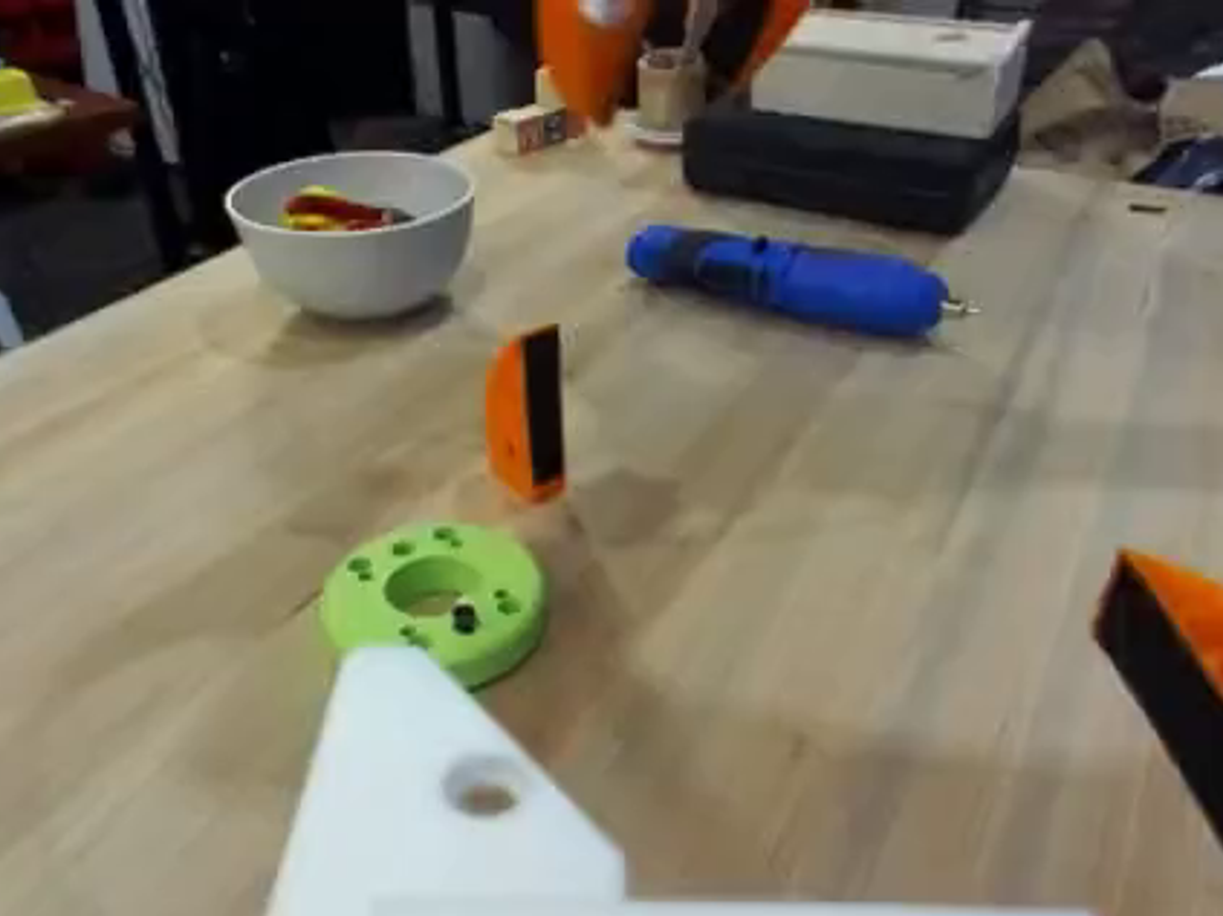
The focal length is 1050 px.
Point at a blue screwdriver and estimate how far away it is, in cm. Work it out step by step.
Pixel: (877, 293)
Opposite edges: (629, 260), (973, 307)
Size in the image = √((973 - 629)² + (307 - 260)²) = 347 px
Physical size ≈ 22.1 cm
Distance = focal length · physical size / size in the image = 1050 · 22.1 / 347 = 66.9 cm
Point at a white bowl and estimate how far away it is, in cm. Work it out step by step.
Pixel: (351, 273)
Opposite edges: (238, 234), (469, 234)
Size in the image = 469 - 238 = 231 px
Physical size ≈ 13.3 cm
Distance = focal length · physical size / size in the image = 1050 · 13.3 / 231 = 60.5 cm
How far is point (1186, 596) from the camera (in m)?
0.17
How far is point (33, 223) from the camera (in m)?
3.27
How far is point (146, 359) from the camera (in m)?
0.62
